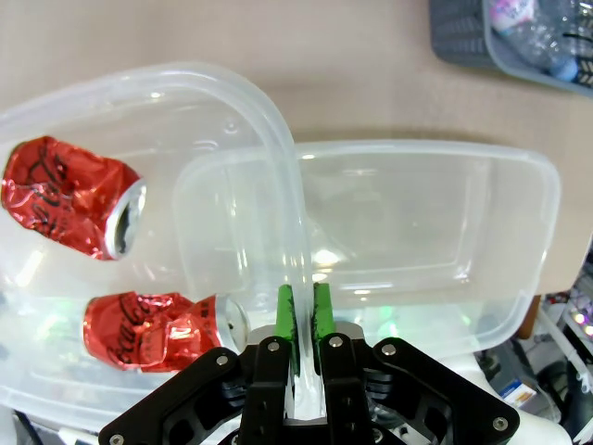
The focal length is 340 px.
Work out whether the plastic bottle at (547, 38) or the cans at (69, 195) is the more distant one.
plastic bottle
Give me the difference in range between the spot at (565, 352) and the spot at (323, 202), the first being farther. Answer in cm. Digits only.
83.0
Where along the depth axis is the dark lattice basket at (463, 38), counting from the camera, in cm? Digits only.
20.4
Please give distance of the plastic bottle at (547, 38) from the spot at (565, 352). Answer in cm. Digits only.
162.7
Which of the spot at (342, 18) and the spot at (97, 248) is the camera farther from?
spot at (342, 18)
What's the range from the camera to the spot at (430, 262), in cm? Digits only.
37.0
Please give distance of the cans at (69, 195) from the dark lattice basket at (463, 38). Answer in cm. Digits only.
28.3
